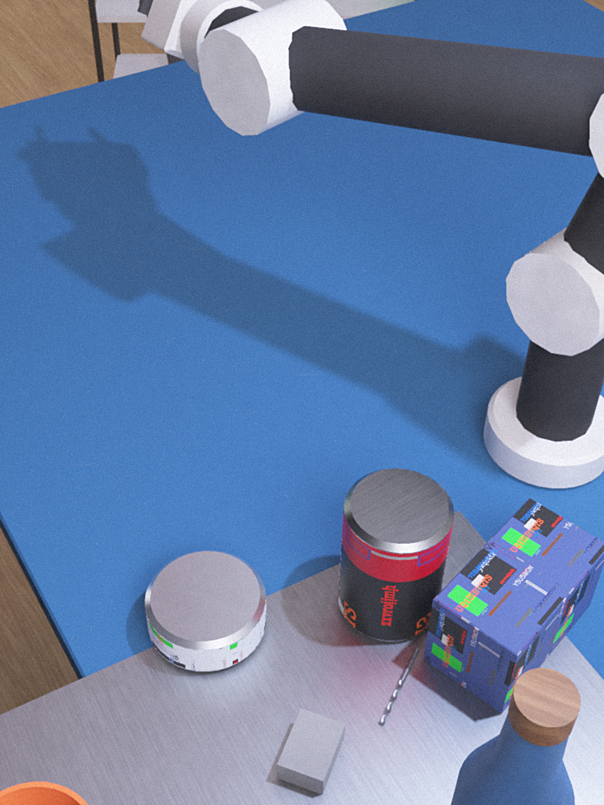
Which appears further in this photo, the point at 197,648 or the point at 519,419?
the point at 519,419

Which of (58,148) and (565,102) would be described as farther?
(58,148)

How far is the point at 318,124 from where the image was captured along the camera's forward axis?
1294mm

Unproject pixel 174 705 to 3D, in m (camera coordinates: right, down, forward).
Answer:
(-0.086, 0.206, 0.738)

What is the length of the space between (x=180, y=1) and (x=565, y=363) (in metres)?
0.433

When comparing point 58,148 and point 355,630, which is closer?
point 355,630

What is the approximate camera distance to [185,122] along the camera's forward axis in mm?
1293

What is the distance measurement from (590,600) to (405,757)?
0.610 ft

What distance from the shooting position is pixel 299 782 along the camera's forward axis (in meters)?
0.695

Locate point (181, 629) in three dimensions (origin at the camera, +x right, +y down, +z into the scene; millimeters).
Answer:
(-82, 155, 741)

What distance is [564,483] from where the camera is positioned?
0.877 metres

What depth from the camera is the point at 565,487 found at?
2.892 feet

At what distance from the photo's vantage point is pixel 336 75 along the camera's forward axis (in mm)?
774

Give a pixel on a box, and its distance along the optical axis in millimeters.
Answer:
(513, 602), 716 millimeters

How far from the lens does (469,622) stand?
0.704 m

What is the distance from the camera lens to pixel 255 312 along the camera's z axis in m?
1.041

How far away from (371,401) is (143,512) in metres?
0.228

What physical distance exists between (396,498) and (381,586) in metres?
0.060
